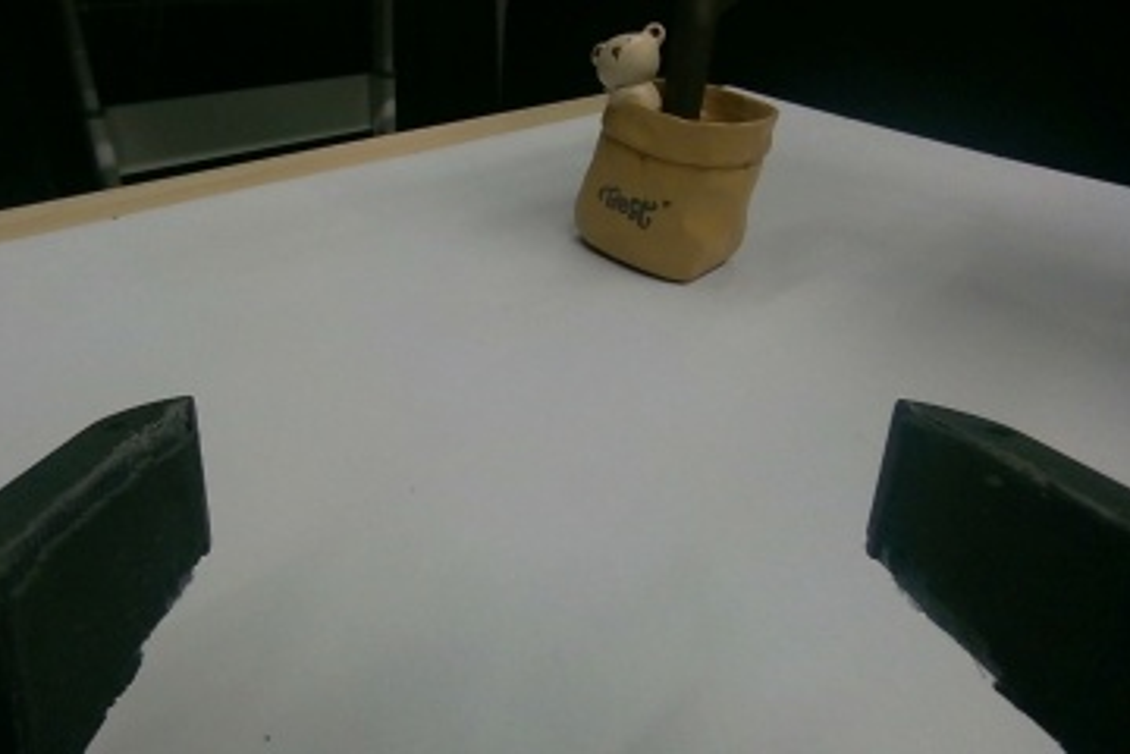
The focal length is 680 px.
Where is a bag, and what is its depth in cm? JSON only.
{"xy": [673, 171], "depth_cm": 30.4}
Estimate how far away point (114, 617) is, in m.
0.068
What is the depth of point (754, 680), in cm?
17.0
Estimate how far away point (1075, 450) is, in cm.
25.3
